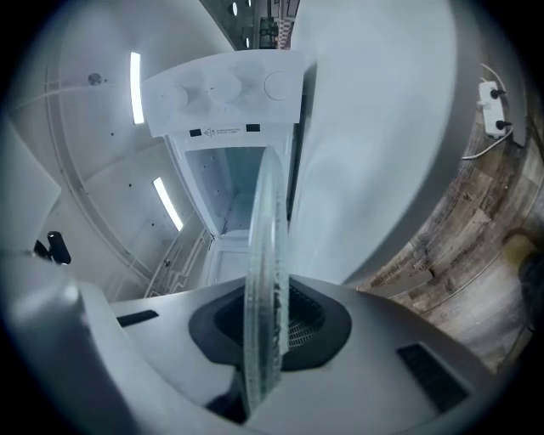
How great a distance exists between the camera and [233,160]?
18.12 inches

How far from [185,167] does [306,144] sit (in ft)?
0.761

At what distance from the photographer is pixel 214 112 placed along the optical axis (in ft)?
0.450

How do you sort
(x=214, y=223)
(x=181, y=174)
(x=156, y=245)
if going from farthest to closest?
(x=156, y=245), (x=214, y=223), (x=181, y=174)

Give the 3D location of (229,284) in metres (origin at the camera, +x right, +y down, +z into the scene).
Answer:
(-0.031, 0.048, 0.079)

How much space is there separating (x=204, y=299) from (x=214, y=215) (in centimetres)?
32.8

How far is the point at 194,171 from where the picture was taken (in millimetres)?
237

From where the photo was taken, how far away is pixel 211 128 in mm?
171

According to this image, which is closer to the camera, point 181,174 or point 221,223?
point 181,174

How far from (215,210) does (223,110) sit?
0.954 ft

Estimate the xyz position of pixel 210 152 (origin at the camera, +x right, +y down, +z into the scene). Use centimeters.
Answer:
(-19.3, -18.8, 34.2)

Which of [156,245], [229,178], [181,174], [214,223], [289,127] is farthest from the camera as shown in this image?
[156,245]

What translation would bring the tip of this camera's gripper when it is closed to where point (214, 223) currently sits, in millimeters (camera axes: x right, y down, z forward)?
(-168, -28, 249)

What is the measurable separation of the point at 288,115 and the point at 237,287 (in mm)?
200

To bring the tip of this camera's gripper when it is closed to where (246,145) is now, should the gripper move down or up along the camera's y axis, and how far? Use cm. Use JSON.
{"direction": "up", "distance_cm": 16.8}

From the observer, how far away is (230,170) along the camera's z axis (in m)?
0.477

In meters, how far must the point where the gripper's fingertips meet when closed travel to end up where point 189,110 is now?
0.226

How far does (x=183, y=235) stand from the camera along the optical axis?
3003 millimetres

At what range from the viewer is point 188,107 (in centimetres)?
12.4

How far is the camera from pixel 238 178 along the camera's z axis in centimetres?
52.4

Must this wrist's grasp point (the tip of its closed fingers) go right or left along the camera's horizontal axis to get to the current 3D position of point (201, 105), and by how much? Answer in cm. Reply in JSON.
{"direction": "left", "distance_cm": 9.1}

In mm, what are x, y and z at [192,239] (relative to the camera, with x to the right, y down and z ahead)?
(-2283, 686, 3200)

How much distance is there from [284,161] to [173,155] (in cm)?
21.4

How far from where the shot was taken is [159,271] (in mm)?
2168

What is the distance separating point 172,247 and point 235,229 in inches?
130.89

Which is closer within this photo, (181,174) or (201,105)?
(201,105)
